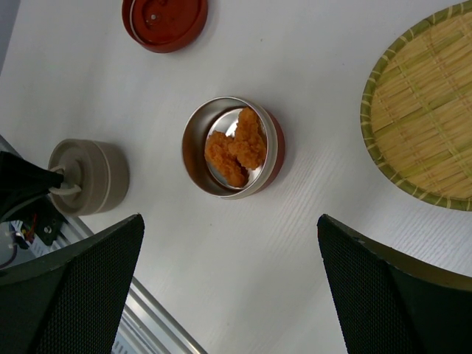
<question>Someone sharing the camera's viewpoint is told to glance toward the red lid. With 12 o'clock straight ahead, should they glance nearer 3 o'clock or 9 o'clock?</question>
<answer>9 o'clock</answer>
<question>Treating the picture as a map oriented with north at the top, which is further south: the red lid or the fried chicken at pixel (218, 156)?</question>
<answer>the fried chicken</answer>
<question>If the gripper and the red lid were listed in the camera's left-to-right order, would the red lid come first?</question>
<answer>yes</answer>
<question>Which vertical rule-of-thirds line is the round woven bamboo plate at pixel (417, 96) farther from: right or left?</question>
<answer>left</answer>
